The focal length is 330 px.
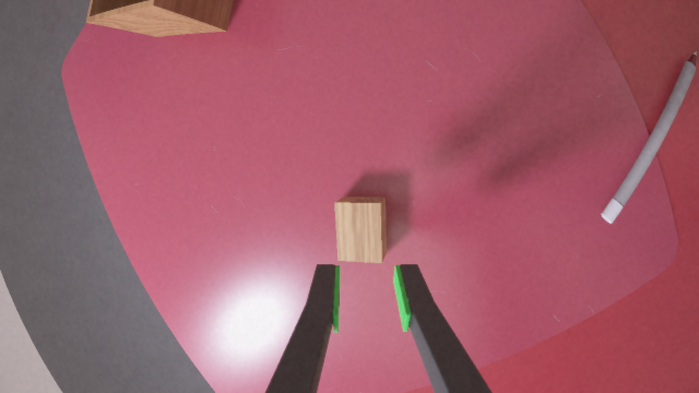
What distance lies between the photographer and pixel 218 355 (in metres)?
0.255

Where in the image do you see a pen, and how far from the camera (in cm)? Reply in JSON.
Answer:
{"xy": [652, 142], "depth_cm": 13.1}

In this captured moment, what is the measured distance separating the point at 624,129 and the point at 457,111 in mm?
102

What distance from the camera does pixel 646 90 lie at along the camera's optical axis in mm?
133

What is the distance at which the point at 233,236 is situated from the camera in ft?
0.730

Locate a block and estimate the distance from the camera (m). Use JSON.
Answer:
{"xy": [360, 229], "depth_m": 0.179}

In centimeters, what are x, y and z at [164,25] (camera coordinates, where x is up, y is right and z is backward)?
(11.1, -12.1, -17.5)

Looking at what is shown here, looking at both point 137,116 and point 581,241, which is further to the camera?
point 137,116

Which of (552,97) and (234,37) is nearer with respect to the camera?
(552,97)

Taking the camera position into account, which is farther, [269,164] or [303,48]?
[269,164]

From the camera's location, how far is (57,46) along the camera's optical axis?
126.1 cm

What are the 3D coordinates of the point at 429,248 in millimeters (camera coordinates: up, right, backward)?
(-30, 46, -187)

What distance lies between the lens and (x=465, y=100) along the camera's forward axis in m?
0.166

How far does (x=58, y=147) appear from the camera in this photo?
137.1 centimetres

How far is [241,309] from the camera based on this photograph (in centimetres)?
23.4

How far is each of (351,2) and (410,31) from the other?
0.039 metres

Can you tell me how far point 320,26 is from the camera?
0.585 ft

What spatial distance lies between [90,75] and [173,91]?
131 millimetres

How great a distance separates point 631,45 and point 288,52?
0.682ft
